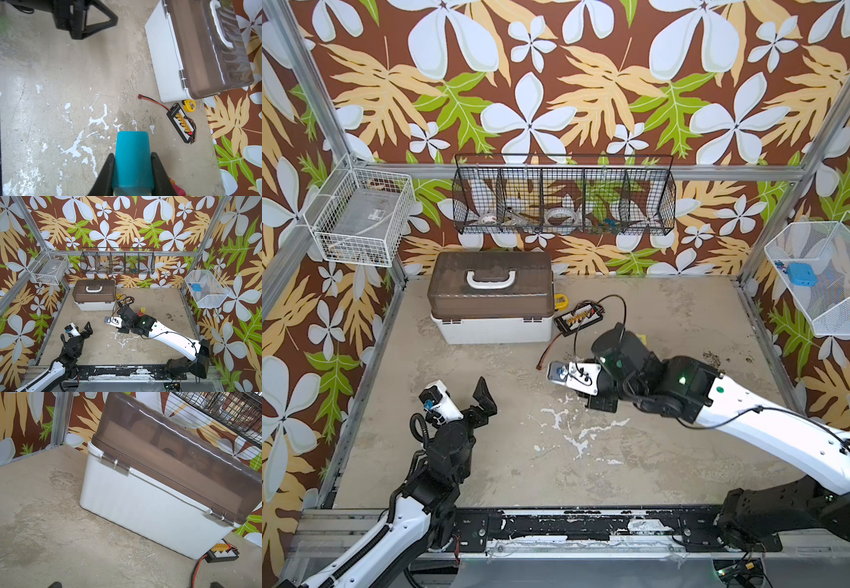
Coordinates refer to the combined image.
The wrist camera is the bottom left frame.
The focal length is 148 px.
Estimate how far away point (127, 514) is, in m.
0.311
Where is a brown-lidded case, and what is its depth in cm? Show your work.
Location: (154, 505)
Opposite edges: (136, 532), (194, 435)
Apparent span = sqrt((194 - 136)^2 + (532 - 435)^2) = 113 px
True span: about 21.0 cm
Depth = focal length * true span / apparent span = 148 * 21.0 / 113 = 27.5 cm
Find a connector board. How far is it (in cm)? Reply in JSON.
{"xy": [222, 554], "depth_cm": 42.0}
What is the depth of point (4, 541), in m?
0.213
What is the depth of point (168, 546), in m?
0.346
